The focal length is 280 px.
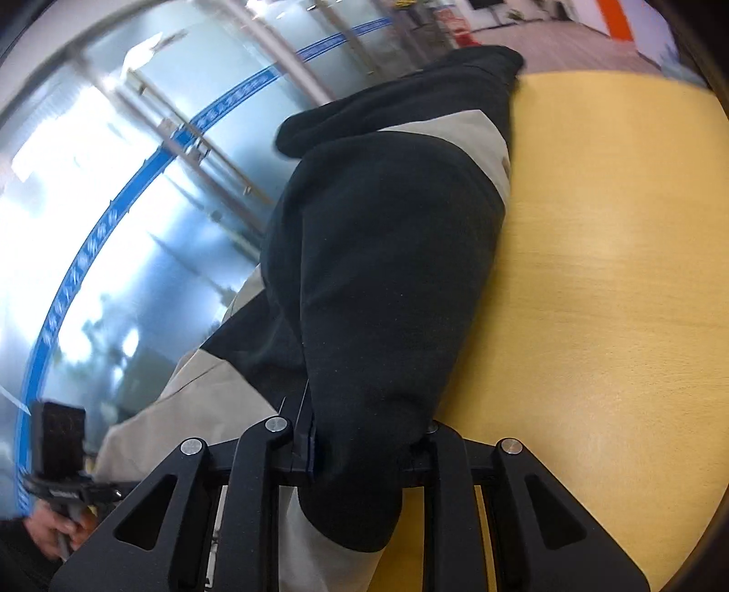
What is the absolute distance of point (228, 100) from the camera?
122.2 centimetres

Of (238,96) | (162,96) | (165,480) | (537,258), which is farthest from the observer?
(238,96)

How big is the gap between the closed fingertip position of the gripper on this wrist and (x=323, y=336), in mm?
41

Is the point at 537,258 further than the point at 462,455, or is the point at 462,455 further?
the point at 537,258

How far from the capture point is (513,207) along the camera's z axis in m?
0.25

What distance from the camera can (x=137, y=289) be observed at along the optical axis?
1.08m

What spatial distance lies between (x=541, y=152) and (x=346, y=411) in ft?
1.25

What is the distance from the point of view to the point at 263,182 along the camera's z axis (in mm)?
1475

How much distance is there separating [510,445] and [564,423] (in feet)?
0.36

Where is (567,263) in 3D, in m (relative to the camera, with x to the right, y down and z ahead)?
(0.184, -0.031, 0.186)

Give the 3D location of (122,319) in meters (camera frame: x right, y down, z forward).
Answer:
(-1.115, 0.100, 1.028)

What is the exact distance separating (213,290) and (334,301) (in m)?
1.45

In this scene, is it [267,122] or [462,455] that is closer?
[462,455]

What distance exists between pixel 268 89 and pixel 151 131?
2.705 ft

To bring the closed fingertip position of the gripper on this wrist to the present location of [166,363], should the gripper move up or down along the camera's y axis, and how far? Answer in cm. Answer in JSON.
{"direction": "down", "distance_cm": 29.4}

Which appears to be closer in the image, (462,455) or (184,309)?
(462,455)

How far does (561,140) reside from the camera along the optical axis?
0.829ft

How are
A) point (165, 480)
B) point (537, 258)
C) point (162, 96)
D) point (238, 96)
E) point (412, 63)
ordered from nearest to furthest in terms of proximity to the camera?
point (165, 480), point (537, 258), point (162, 96), point (238, 96), point (412, 63)

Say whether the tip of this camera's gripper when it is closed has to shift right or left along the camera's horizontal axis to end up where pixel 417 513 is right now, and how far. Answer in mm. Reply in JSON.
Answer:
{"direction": "right", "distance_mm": 45}

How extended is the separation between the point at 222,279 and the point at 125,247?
0.57 metres

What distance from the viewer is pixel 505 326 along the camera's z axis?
0.646 feet

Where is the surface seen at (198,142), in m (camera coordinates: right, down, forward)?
(-0.800, -0.818, 1.141)

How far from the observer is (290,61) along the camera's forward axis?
140.1cm

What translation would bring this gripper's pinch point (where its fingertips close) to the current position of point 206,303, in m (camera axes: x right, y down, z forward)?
(-0.763, -0.013, 1.206)

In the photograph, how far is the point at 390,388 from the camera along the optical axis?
8.2 cm

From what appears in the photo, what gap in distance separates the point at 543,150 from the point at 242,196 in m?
1.43

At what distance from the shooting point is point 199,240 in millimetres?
1284
